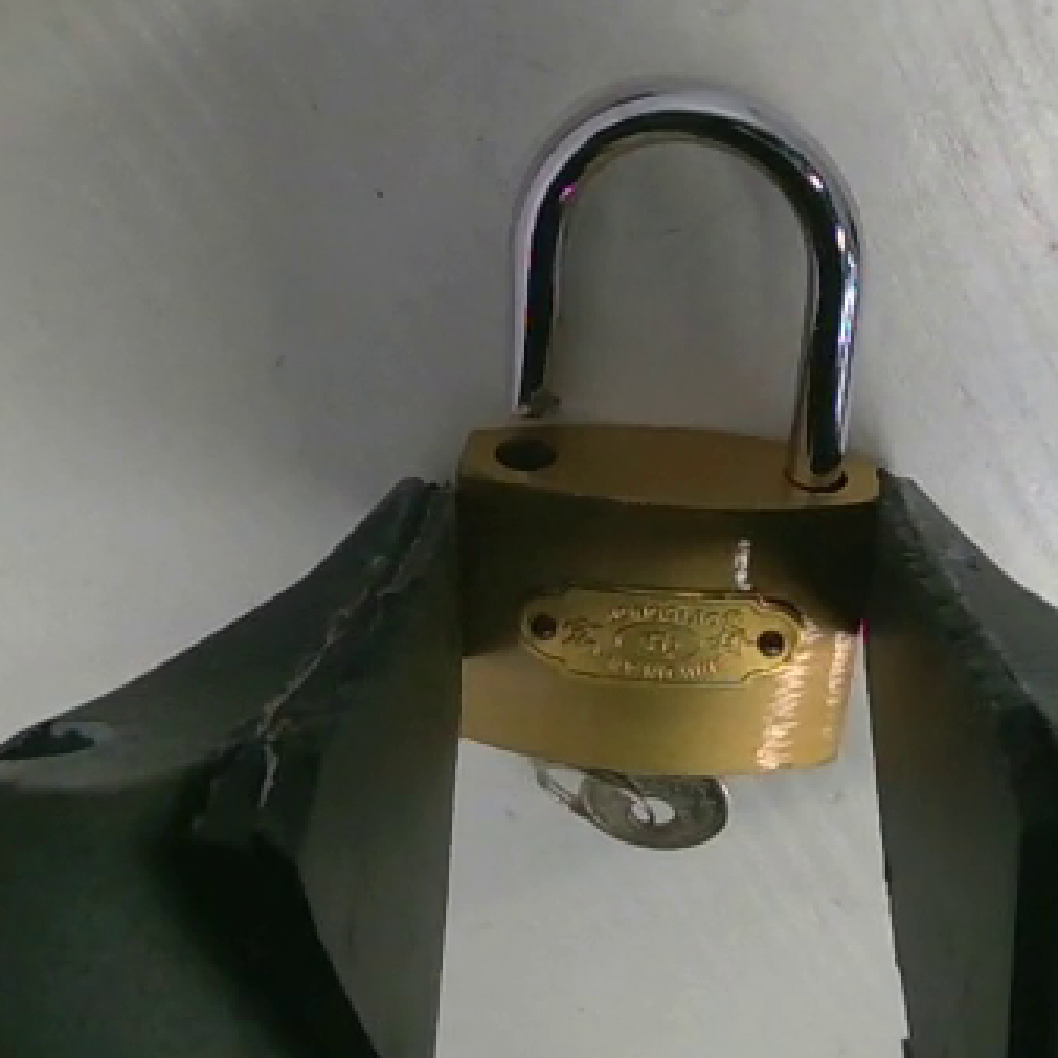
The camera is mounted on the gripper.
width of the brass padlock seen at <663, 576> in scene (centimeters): 4.1
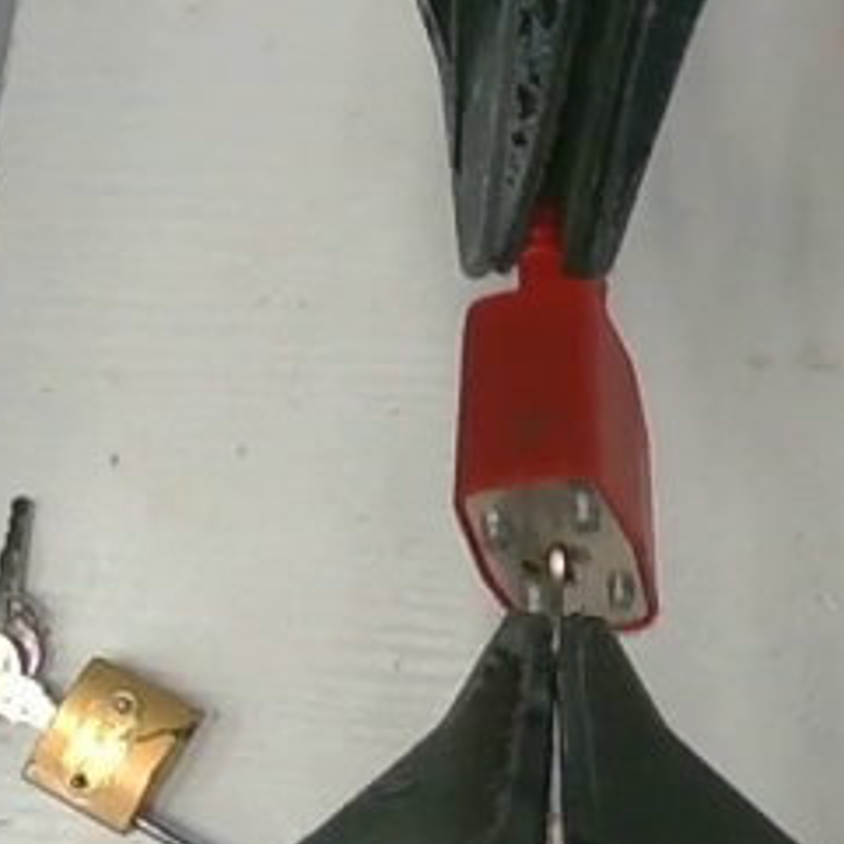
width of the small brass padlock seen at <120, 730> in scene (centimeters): 2.7
